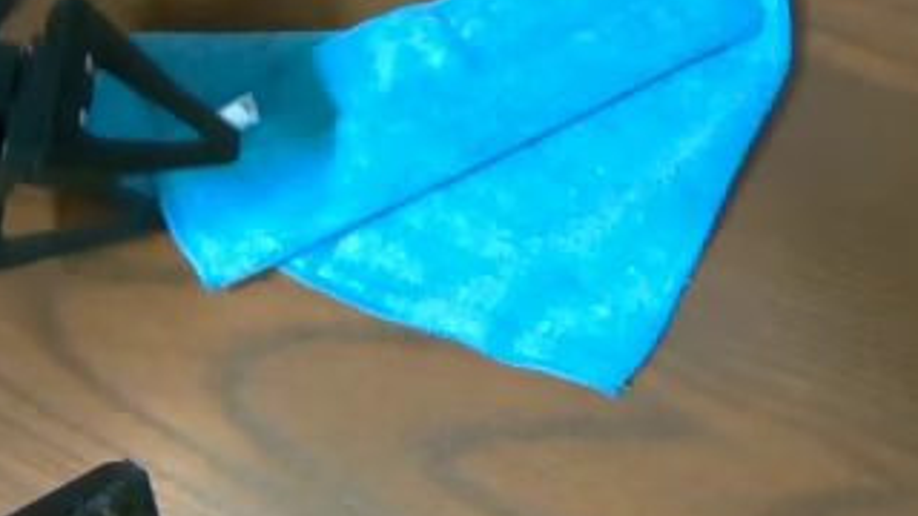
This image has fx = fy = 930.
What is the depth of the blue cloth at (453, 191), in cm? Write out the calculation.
Physical size ≈ 25.1 cm
Edges: (170, 230), (744, 153)
Size in pixels = √((744 − 170)² + (230 − 153)²) = 579 px
Depth = focal length × physical size ÷ size in pixels = 930 × 25.1 ÷ 579 = 40.3 cm
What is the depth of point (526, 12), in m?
0.430
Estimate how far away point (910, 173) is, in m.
0.420
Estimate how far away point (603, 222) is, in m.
0.405
